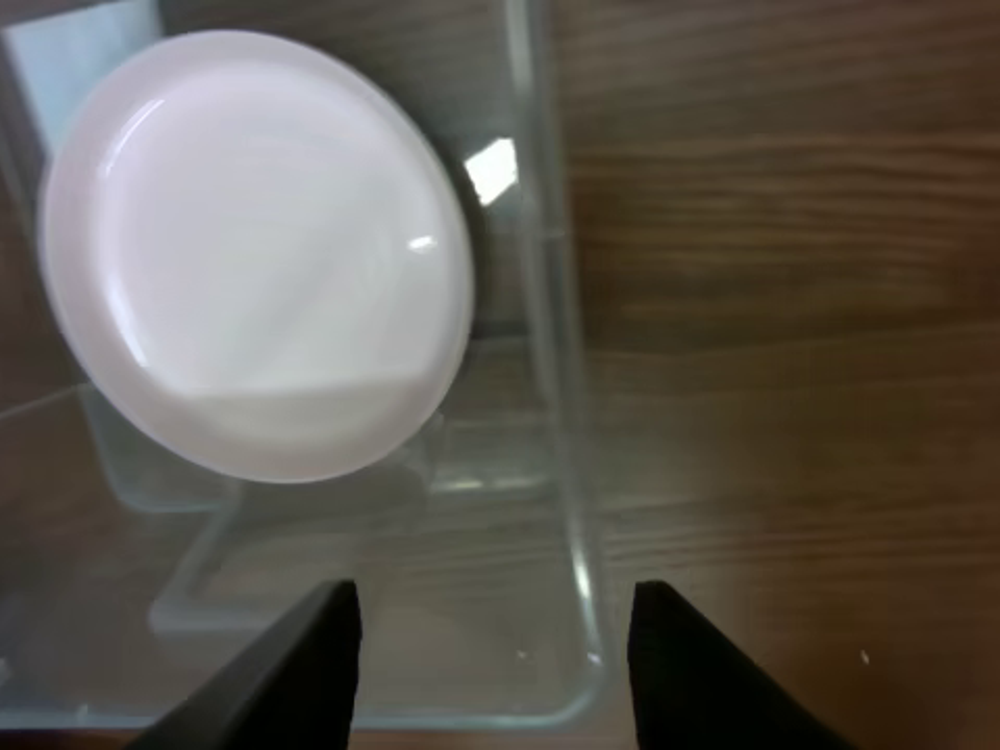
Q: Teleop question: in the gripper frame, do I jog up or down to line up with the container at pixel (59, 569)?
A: In the end effector's frame, the vertical direction toward the container at pixel (59, 569) is down.
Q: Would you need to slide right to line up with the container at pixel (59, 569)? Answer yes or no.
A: no
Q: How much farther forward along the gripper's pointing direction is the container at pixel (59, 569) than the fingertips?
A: Projected onto the approach axis, the distance from the fingertips to the container at pixel (59, 569) comes to 24.3 cm.
